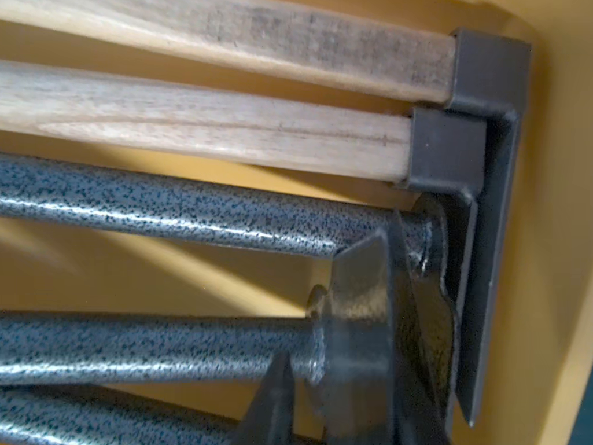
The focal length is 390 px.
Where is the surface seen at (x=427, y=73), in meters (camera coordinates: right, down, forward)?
(0.048, -0.051, 0.133)

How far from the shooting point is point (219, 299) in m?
0.20

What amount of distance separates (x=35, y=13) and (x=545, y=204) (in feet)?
0.62

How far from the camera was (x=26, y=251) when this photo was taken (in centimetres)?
20.2

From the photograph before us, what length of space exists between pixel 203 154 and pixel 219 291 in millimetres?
74

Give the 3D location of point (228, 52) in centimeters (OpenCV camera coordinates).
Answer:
(-2.4, -5.7, 13.5)

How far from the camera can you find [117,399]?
0.15 metres

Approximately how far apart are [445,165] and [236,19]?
90 mm

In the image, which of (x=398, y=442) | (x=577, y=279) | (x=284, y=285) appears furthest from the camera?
(x=284, y=285)

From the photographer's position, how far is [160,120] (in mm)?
140

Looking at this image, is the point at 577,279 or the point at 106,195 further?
the point at 106,195

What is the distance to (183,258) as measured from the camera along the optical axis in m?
0.19

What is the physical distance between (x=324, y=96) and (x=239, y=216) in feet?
0.20

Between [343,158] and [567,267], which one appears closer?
[567,267]

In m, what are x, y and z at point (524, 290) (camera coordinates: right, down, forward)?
(0.077, 0.021, 0.129)

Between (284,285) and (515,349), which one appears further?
(284,285)

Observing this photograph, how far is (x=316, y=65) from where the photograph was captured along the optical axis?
0.440 feet

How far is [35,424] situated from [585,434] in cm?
22.5

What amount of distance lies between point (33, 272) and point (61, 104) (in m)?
0.10

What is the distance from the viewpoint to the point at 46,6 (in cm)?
13.6

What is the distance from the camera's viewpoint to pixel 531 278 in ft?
0.42

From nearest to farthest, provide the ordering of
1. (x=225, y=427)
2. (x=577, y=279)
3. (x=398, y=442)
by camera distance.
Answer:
(x=398, y=442) < (x=577, y=279) < (x=225, y=427)

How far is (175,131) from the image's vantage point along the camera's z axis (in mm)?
141
